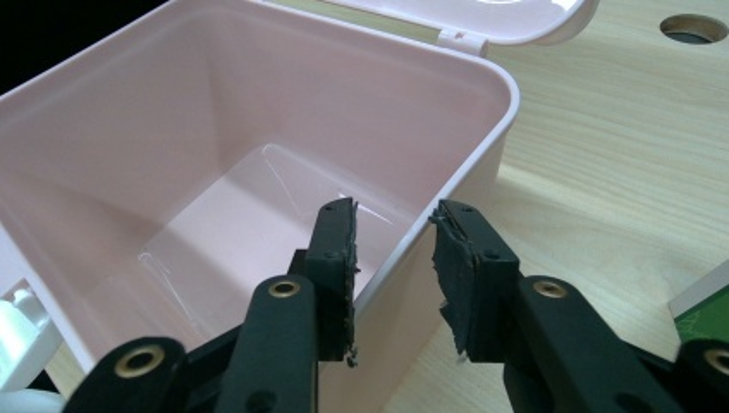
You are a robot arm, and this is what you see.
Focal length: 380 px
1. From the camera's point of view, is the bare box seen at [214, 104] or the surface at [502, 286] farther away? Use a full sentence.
Between the surface at [502, 286] and the bare box seen at [214, 104], the more distant from the lens is the bare box seen at [214, 104].
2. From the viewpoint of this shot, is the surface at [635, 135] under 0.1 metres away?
Nope
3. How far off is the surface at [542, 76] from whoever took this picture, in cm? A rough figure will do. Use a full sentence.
The surface at [542, 76] lies at roughly 33 centimetres from the camera.
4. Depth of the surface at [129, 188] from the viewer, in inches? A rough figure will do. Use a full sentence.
The camera sees the surface at [129, 188] at a depth of 10 inches.
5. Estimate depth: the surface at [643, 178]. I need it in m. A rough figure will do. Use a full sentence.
The distance between the lens and the surface at [643, 178] is 0.25 metres.
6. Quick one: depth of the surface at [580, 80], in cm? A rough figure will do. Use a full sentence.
The z-distance from the camera to the surface at [580, 80] is 32 centimetres.
